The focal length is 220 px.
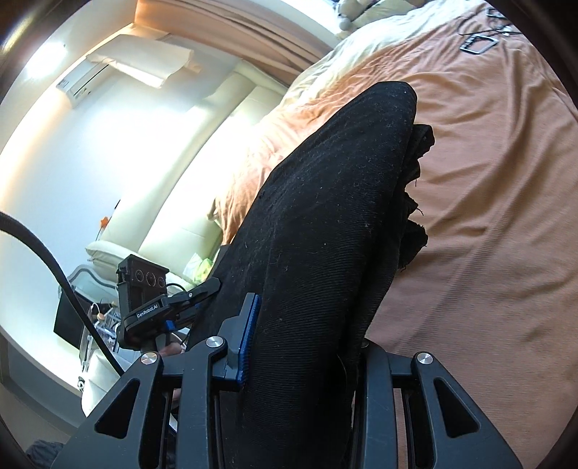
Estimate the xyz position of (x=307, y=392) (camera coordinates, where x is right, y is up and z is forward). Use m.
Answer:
(0.008, -0.051, 0.064)

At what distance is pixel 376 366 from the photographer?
6.7cm

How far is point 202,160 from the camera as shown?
1.232m

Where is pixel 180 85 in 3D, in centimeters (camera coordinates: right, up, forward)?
(-78.6, 118.7, 127.6)

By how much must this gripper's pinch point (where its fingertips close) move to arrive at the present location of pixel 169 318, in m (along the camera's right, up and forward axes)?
(-0.115, -0.039, 0.065)

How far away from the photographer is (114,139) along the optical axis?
108.5 cm

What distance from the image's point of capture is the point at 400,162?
0.078m

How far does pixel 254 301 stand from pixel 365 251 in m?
0.057

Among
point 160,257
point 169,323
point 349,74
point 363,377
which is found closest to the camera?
point 363,377

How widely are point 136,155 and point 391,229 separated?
61.55 inches

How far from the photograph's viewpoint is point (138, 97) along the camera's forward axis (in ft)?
3.719

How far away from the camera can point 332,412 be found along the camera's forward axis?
0.226 ft

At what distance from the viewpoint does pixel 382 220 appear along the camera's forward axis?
75mm

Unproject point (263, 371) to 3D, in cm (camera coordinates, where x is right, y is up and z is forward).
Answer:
(-0.8, -4.7, 7.2)

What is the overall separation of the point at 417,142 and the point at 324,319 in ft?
0.305

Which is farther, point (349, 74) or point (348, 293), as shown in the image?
point (349, 74)

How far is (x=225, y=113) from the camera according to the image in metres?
1.370

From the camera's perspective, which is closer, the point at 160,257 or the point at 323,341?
the point at 323,341

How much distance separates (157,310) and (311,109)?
0.753m

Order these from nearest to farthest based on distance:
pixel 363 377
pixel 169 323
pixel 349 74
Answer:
1. pixel 363 377
2. pixel 169 323
3. pixel 349 74

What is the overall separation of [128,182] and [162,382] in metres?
1.493

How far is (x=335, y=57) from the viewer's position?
69.0 cm

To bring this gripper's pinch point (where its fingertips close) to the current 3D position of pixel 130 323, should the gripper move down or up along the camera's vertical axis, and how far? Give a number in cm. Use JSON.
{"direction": "down", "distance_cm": 4.7}

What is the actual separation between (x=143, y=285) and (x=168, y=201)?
104.1 centimetres

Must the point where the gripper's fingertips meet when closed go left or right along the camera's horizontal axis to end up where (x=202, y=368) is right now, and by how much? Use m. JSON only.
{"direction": "left", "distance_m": 0.030}

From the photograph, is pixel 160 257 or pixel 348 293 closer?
pixel 348 293

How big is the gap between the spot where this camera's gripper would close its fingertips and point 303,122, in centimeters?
71.8
